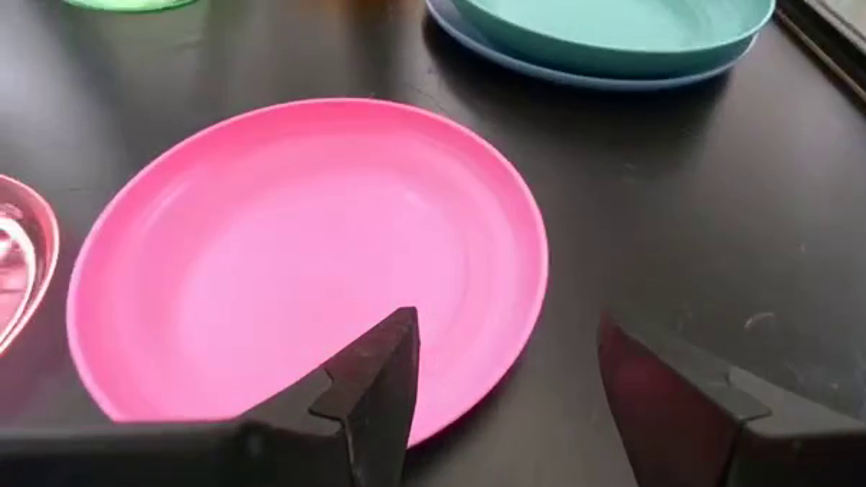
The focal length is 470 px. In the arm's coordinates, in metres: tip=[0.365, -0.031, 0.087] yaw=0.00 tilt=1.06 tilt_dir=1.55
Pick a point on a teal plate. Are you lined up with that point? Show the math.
Teal plate: at (641, 33)
Spot straight below the gripper: (480, 467)
Gap right in the picture ~ 0.139 m
Gap up in the picture ~ 0.336 m
Picture right, in the arm's axes = (cos(yaw), sin(yaw)) = (cos(0.00), sin(0.00)) = (1.000, 0.000)
Picture up, in the arm's axes = (-sin(yaw), cos(yaw)) = (0.000, 1.000)
Move = gap right * picture right + gap up * picture up = 0.139 * (1.000, 0.000) + 0.336 * (0.000, 1.000) = (0.139, 0.336) m
New position = tip + move = (0.365, -0.031) + (0.139, 0.336) = (0.504, 0.305) m
Length of the move = sqrt(0.139**2 + 0.336**2) = 0.364 m
Lined up (within 0.02 m)? 0.364 >= 0.02, so no
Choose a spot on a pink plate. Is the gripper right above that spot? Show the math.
Pink plate: at (335, 211)
Spot straight below the gripper: (480, 467)
Gap right in the picture ~ -0.078 m
Gap up in the picture ~ 0.130 m
Picture right, in the arm's axes = (cos(yaw), sin(yaw)) = (cos(0.00), sin(0.00)) = (1.000, 0.000)
Picture up, in the arm's axes = (-sin(yaw), cos(yaw)) = (0.000, 1.000)
Move = gap right * picture right + gap up * picture up = -0.078 * (1.000, 0.000) + 0.130 * (0.000, 1.000) = (-0.078, 0.130) m
New position = tip + move = (0.365, -0.031) + (-0.078, 0.130) = (0.287, 0.099) m
Length of the move = sqrt((-0.078)**2 + 0.130**2) = 0.152 m
Lined up (within 0.02 m)? 0.152 >= 0.02, so no
